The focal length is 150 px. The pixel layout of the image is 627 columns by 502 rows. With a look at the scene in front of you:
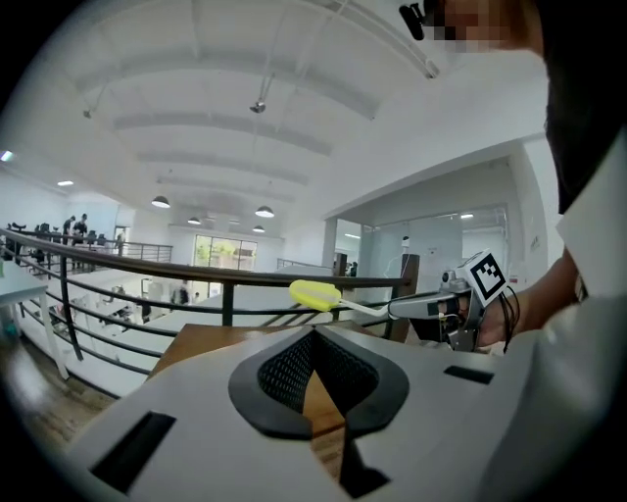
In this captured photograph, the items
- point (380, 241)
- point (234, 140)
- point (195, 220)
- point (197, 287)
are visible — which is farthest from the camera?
point (197, 287)

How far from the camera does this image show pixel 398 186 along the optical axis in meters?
1.712

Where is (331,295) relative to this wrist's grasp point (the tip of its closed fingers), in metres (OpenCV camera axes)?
(0.027, 0.022, 0.142)

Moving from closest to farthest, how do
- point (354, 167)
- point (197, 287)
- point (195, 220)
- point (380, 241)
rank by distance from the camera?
point (354, 167) → point (380, 241) → point (195, 220) → point (197, 287)

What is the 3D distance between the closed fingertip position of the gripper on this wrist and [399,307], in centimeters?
16.8

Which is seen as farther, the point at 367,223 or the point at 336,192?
the point at 367,223

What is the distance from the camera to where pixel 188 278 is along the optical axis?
2.176 ft

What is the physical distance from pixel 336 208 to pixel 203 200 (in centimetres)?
586.4

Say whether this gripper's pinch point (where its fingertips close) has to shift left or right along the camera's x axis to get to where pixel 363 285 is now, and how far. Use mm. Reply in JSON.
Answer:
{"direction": "right", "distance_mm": 412}

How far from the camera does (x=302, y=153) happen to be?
3364 mm

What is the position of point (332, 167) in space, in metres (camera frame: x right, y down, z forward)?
(0.499, -2.029, 3.197)

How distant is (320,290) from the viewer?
25.7 centimetres

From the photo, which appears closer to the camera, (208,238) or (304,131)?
(304,131)

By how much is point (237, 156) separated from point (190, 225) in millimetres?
3959

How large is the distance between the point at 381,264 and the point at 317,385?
4.310 m

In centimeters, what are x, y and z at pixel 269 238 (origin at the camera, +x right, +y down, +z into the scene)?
(-188.9, -63.5, 655.0)

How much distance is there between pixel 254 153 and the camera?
3.259m

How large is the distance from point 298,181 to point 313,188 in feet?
1.923

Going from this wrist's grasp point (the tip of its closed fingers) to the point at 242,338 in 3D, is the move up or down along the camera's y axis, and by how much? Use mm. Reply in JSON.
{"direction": "down", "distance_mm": 351}

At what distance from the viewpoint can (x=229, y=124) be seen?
2.355 meters

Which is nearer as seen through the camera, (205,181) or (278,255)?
(205,181)

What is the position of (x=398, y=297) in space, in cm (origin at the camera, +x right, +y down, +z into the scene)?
(89.2, 46.2, 136.1)

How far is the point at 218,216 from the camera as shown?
5.712m

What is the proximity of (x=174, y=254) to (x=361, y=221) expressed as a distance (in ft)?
24.890

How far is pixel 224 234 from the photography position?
5.903m

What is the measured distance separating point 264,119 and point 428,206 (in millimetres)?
4080

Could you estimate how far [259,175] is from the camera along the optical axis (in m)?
4.299
